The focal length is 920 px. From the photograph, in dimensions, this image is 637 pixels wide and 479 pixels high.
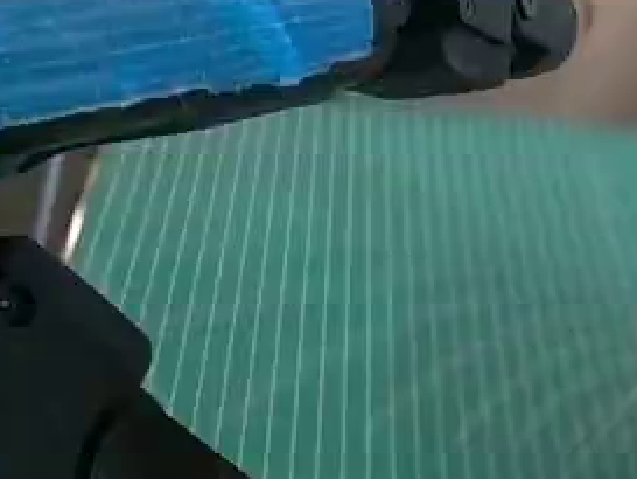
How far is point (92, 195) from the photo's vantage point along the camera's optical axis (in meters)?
0.427

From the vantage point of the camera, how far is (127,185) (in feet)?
1.425

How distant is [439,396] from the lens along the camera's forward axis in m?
0.364

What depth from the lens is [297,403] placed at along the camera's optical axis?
0.355 metres

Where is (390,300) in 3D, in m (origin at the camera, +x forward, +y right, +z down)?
(0.397, 0.032, 0.026)

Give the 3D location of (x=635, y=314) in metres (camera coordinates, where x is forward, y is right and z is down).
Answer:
(0.405, 0.144, 0.034)

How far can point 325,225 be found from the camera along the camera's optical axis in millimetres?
427

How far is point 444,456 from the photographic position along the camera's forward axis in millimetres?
344

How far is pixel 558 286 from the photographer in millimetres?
414

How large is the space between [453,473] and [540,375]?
6.4 cm

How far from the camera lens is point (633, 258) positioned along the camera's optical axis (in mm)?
431

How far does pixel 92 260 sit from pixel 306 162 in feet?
0.388

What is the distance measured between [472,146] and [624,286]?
11.2 centimetres

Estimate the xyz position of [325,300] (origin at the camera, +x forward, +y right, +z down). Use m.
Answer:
(0.394, 0.004, 0.026)

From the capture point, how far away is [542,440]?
353 millimetres
